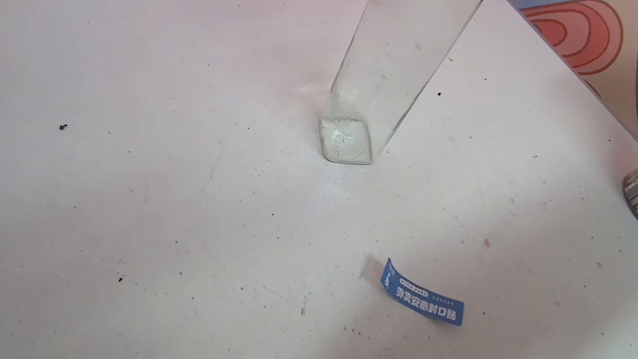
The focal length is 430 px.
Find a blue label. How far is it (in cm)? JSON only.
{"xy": [442, 308], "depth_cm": 34.0}
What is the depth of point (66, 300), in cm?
27.2
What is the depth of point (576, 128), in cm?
52.9
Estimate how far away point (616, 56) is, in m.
0.622
